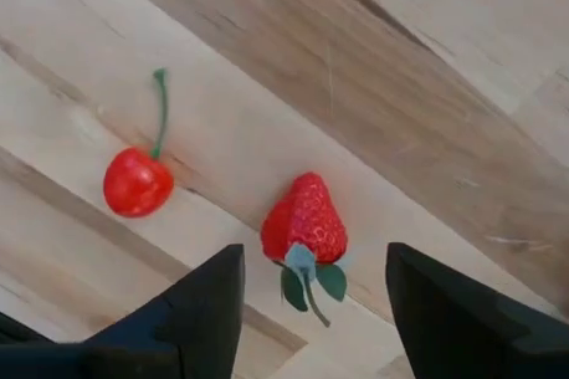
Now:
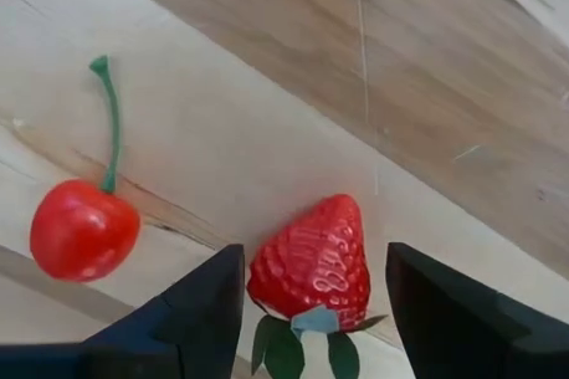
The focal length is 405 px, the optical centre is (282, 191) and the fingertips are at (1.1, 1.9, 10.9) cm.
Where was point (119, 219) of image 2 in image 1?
[161, 176]
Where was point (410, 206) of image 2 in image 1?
[364, 186]
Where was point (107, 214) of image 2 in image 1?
[153, 172]
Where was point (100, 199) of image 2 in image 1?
[149, 163]
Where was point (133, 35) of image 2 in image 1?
[181, 56]
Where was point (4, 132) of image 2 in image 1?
[90, 115]
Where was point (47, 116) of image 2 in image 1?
[120, 105]
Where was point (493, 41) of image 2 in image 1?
[416, 74]
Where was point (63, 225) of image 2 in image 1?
[125, 178]
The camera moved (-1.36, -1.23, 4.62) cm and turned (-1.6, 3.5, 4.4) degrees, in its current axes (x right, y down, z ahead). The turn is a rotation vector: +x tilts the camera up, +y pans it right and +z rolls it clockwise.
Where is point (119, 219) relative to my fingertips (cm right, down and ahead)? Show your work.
Match in image 1: (161, 176)
Lens distortion: small
Corrected for the turn = (161, 176) rotated by (1.6, -3.5, -4.4) degrees = (132, 175)
Disparity in y = 175 - 219 = -44 px
Pixels from centre = 175 - 191 = -16 px
Depth = (focal length · move down - pixels from centre · move ahead) / disparity = (405 · (-1.23) - (-16) · 4.62) / (-44) = (-498.15 - (-73.92)) / (-44) = -424.23 / (-44) = 9.6 cm
Right of the camera = (x - centre x) · depth / focal length = (119 - 282) · 9.6 / 405 = -3.9 cm
Down from the camera = (y - centre y) · depth / focal length = (219 - 191) · 9.6 / 405 = 0.7 cm
Offset = (right, down, depth) - fingertips = (-3.9, 0.7, 9.6) - (1.1, 1.9, 10.9) = (-5.0, -1.2, -1.3) cm
Between the fingers? maybe
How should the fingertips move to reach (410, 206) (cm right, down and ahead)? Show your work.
Match in image 1: (364, 186)
Lens distortion: small
Corrected for the turn = (364, 186) rotated by (1.6, -3.5, -4.4) degrees = (338, 170)
Disparity in x = 338 - 410 = -72 px
Pixels from centre = 338 - 282 = 56 px
Depth = (focal length · move right - pixels from centre · move ahead) / disparity = (405 · (-1.36) - 56 · 4.62) / (-72) = (-550.8 - 258.72) / (-72) = -809.52 / (-72) = 11.2 cm
Right of the camera = (x - centre x) · depth / focal length = (410 - 282) · 11.2 / 405 = 3.5 cm
Down from the camera = (y - centre y) · depth / focal length = (206 - 191) · 11.2 / 405 = 0.4 cm
Offset = (right, down, depth) - fingertips = (3.5, 0.4, 11.2) - (1.1, 1.9, 10.9) = (2.4, -1.5, 0.3) cm
Between the fingers? maybe
